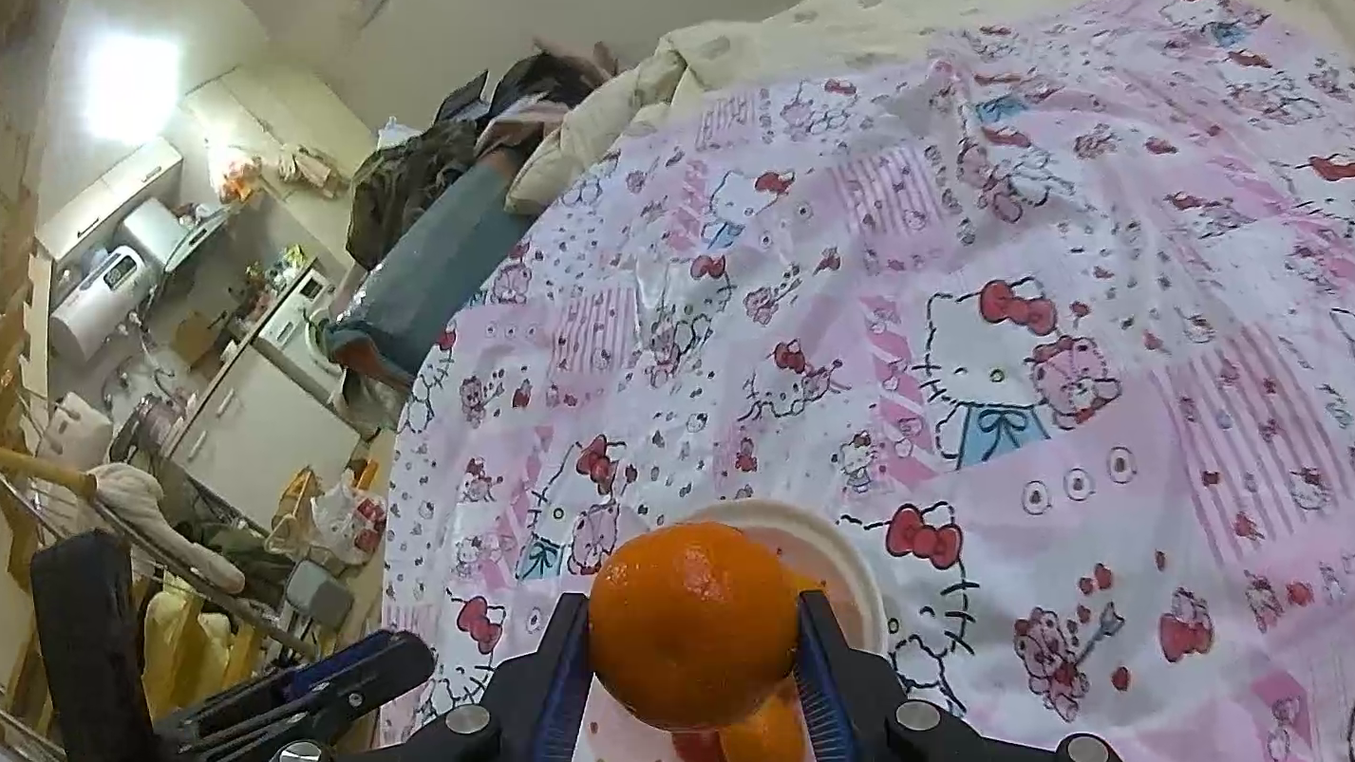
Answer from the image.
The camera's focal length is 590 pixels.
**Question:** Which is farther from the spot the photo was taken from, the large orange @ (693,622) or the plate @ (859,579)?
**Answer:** plate

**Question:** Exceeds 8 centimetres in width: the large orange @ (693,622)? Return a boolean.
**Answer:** false

